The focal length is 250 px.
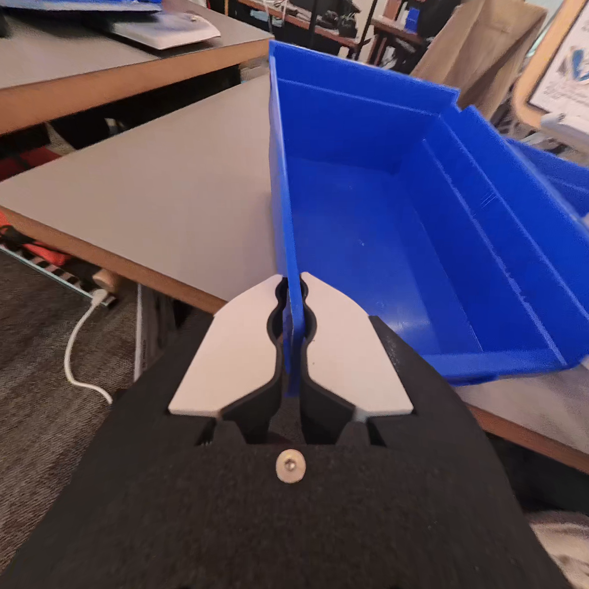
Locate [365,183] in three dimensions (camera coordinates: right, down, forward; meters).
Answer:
(0.090, -0.141, 0.313)

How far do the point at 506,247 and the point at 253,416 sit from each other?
0.826ft

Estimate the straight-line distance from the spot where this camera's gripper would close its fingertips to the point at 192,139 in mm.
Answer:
311

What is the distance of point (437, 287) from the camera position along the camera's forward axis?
0.823ft

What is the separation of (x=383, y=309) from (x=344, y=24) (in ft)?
8.35

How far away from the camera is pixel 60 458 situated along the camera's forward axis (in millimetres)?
654

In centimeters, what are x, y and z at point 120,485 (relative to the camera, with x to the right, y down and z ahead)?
(-3.5, 3.8, 4.9)

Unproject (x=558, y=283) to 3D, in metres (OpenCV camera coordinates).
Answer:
(0.190, -0.008, 0.178)

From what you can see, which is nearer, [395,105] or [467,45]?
[395,105]

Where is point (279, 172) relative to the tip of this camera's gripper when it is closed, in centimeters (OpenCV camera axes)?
(-0.8, -6.5, 0.8)

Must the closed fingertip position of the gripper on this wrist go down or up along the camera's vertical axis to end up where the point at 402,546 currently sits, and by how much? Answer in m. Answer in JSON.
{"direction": "down", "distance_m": 0.050}

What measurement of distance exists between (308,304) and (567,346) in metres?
0.20

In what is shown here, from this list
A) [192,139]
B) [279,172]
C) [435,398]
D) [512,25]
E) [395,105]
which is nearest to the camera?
[435,398]

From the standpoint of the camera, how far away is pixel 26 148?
35.0cm

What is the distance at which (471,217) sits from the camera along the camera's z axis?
0.791ft

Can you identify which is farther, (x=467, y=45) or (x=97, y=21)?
(x=467, y=45)

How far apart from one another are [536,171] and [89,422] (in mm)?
1053

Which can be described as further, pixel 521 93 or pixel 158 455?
pixel 521 93

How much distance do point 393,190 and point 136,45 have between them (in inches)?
16.65

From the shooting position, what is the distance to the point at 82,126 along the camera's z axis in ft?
1.21

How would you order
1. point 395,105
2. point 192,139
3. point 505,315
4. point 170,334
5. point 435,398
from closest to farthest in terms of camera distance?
1. point 435,398
2. point 505,315
3. point 395,105
4. point 192,139
5. point 170,334

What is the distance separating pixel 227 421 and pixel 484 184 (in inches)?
11.53

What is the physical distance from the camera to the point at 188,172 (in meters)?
0.29

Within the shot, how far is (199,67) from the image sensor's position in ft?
1.40

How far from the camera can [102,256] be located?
0.691 feet

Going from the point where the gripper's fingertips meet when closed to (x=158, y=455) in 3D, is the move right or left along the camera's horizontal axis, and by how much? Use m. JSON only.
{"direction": "left", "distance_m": 0.029}

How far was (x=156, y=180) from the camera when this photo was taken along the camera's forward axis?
0.27m
